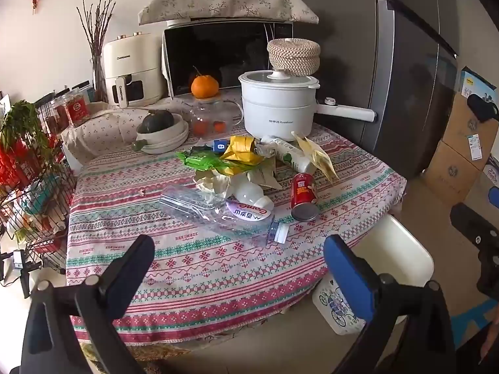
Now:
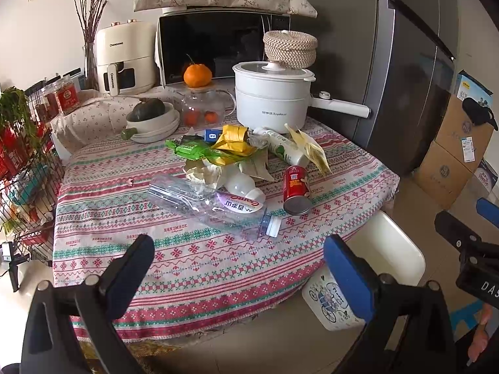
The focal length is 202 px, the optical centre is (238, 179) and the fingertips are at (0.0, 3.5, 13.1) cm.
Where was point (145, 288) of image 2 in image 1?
[156, 294]
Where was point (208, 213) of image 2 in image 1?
[218, 221]
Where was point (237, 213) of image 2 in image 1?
[246, 221]
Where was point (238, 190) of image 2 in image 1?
[247, 198]
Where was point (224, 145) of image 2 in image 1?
[232, 155]
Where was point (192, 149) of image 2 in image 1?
[201, 160]
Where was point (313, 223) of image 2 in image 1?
[320, 228]
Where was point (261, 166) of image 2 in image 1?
[269, 174]
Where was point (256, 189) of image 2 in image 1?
[264, 197]
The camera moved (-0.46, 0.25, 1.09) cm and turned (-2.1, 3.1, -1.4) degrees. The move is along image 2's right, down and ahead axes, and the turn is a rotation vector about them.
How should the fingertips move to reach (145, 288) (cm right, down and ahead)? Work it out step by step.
Match in image 1: (156, 294)
Lens distortion: too large to triangulate
Depth by eye: about 23.2 cm
Right of the camera: about -13.2 cm
Down from the camera: about 15.4 cm
Offset = (right, down, depth) - fingertips = (-13.2, 15.4, 23.2) - (0.0, 3.5, 13.1) = (-13.2, 11.9, 10.1) cm
Between the fingers? no
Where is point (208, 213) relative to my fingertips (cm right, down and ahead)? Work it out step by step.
Match in image 1: (218, 221)
Lens distortion: small
Corrected for the turn = (218, 221) rotated by (2.1, -3.1, 1.4) degrees = (206, 213)
Shift in x = 206 - 208 = -2 px, too small to triangulate
Depth by eye: about 30.0 cm
Right of the camera = (x - centre x) * depth / focal length = (208 - 238) * 30.0 / 202 = -4.5 cm
Down from the camera = (y - centre y) * depth / focal length = (213 - 179) * 30.0 / 202 = 5.0 cm
Offset = (right, down, depth) - fingertips = (-4.5, 5.0, 30.0) - (0.0, 3.5, 13.1) = (-4.5, 1.5, 16.9) cm
Between the fingers? no
